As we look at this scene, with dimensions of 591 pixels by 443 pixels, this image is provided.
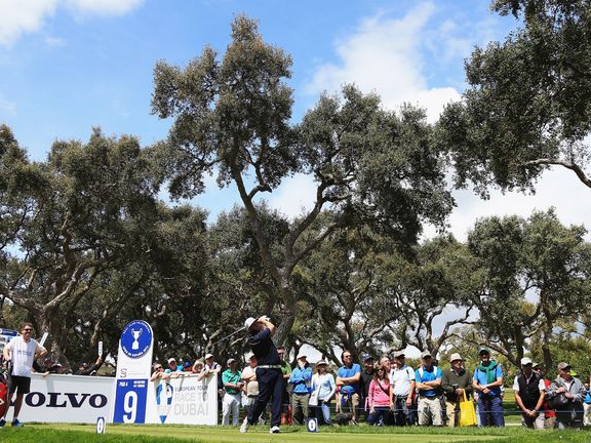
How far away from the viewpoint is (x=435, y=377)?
12614 millimetres

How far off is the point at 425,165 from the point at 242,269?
17387 millimetres

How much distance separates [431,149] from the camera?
21.9 meters

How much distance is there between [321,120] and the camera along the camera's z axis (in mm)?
25070

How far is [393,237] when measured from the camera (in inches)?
984

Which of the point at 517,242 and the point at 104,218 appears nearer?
the point at 104,218

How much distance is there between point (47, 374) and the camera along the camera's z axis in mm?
14605

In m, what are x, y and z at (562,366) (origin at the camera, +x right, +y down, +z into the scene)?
(5.37, 2.91, 12.00)

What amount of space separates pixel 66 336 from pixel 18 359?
32.4 m

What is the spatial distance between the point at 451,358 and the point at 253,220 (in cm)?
1371

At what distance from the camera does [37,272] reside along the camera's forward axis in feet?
113

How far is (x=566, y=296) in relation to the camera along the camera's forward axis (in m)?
34.6

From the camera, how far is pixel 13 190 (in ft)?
89.1

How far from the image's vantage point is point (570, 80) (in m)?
15.8

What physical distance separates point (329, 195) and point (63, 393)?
13.8 meters

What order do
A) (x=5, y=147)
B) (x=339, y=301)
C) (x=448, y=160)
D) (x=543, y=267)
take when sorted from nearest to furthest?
1. (x=448, y=160)
2. (x=5, y=147)
3. (x=543, y=267)
4. (x=339, y=301)

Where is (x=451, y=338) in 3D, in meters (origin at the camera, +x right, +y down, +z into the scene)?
(15.88, 11.92, 61.13)

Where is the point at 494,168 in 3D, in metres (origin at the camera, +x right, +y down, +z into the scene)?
(6.29, -1.67, 19.02)

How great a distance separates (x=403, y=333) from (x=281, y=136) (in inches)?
942

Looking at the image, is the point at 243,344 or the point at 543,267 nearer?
the point at 543,267

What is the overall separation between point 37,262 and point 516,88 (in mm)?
27629

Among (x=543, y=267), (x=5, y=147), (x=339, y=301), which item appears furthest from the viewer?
(x=339, y=301)

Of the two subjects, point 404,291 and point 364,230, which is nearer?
point 364,230
